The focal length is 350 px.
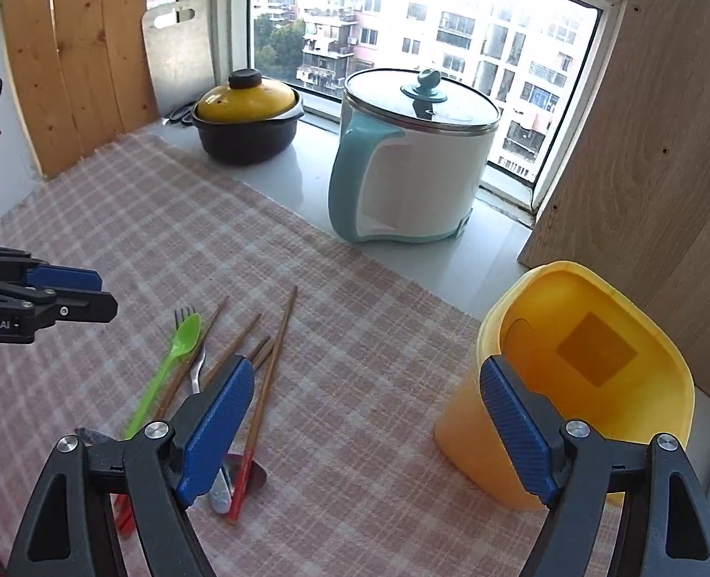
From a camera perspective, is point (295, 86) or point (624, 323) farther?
point (295, 86)

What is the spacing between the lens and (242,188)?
416 mm

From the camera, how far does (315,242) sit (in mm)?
366

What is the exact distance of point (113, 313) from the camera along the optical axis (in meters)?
0.173

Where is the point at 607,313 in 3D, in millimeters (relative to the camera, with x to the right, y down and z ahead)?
(163, 19, 179)

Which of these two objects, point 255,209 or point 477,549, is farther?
point 255,209

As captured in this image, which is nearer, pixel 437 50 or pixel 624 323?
pixel 624 323

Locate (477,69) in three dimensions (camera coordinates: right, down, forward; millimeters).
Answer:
(170, -304, 389)

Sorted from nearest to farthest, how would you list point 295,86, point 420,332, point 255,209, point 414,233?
point 420,332 → point 414,233 → point 255,209 → point 295,86

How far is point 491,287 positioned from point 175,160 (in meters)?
0.477

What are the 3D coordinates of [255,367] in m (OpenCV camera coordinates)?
(-0.082, 0.065, 0.270)

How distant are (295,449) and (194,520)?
101 millimetres

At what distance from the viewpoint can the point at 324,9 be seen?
17.47 inches

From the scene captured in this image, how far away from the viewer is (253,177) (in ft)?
1.431

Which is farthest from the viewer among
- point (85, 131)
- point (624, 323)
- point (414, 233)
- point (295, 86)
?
point (295, 86)

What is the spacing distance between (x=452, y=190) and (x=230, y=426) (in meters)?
0.298

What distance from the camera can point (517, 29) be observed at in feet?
1.028

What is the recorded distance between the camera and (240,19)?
0.516 metres

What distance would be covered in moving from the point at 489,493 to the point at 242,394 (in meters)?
0.215

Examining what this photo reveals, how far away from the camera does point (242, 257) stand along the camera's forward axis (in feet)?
1.133

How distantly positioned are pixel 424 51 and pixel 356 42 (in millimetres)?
126

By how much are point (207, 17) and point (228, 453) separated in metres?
0.740

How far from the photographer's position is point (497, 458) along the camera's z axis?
0.560 ft
